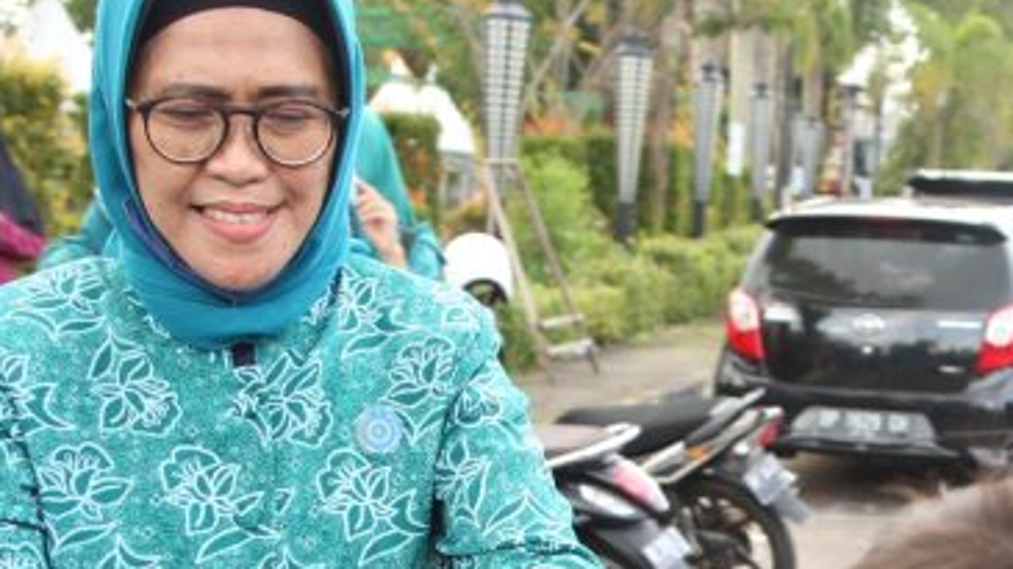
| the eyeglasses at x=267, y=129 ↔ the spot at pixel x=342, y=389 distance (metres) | 0.19 |
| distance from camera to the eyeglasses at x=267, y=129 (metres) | 1.40 |
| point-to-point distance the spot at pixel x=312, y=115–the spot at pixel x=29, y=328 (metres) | 0.25 |
